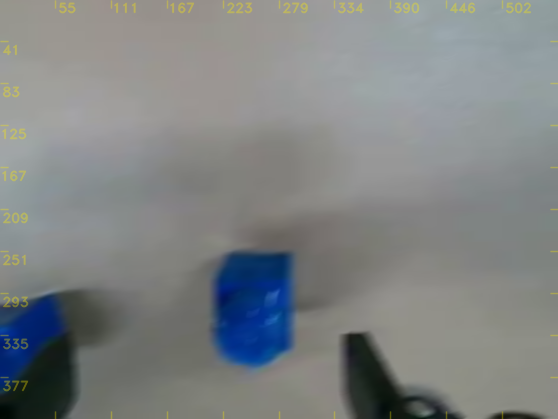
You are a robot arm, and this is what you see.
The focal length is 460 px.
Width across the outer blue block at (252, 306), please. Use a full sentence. The width across the outer blue block at (252, 306) works out to 3.2 cm.
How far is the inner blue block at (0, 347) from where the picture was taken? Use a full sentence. The range from the camera to the inner blue block at (0, 347) is 20.0 cm.
